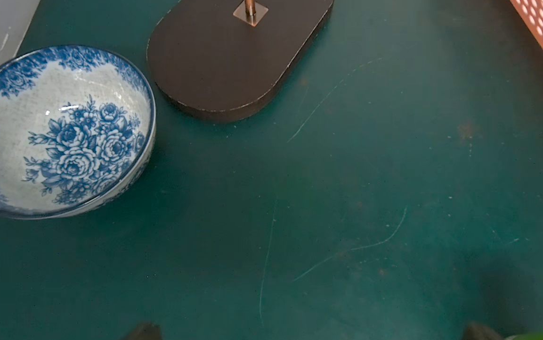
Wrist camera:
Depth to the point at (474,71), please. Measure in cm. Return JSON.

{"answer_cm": 29.3}

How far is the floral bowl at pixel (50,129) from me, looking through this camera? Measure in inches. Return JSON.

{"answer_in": 10.3}

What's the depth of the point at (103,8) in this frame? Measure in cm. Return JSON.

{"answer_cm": 32.5}

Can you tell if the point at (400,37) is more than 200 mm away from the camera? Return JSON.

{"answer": true}

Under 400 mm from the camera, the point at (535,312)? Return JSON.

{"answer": true}

